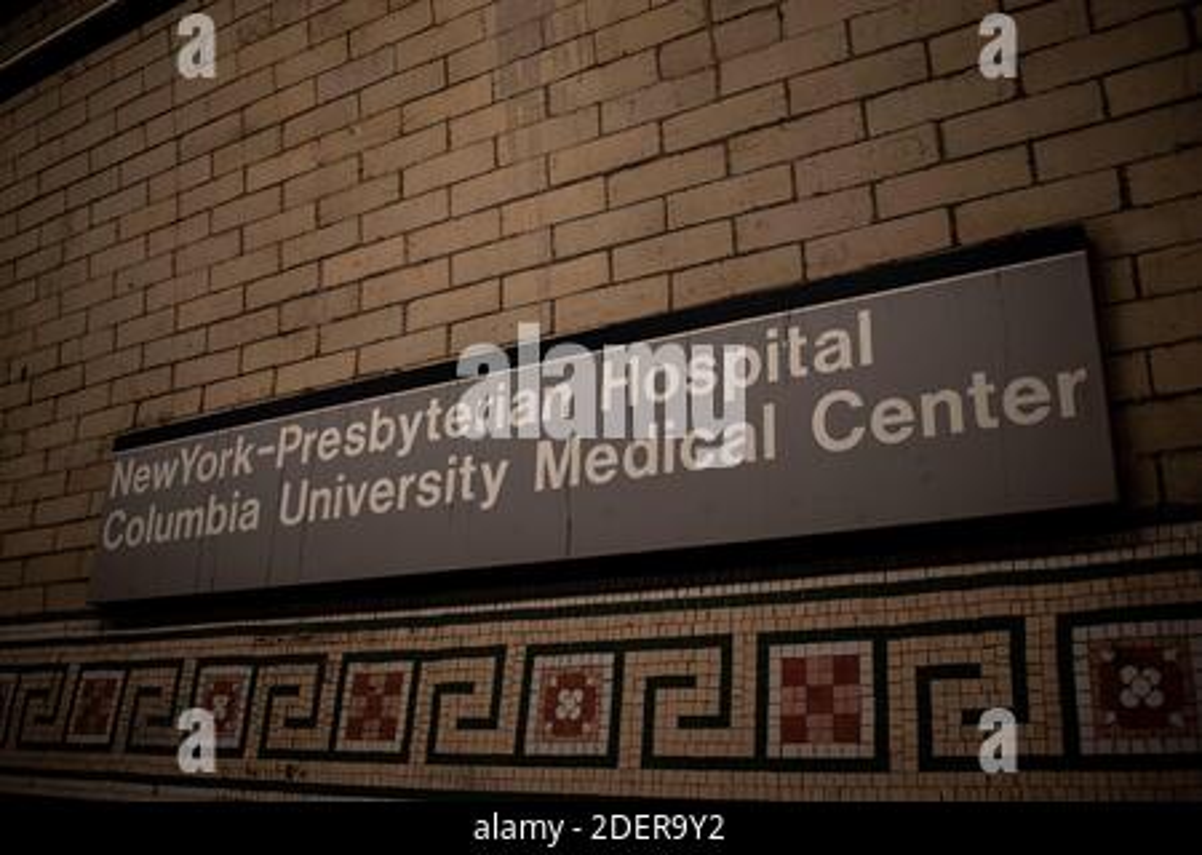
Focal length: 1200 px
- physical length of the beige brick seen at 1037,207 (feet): 0.9
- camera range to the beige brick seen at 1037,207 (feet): 6.5
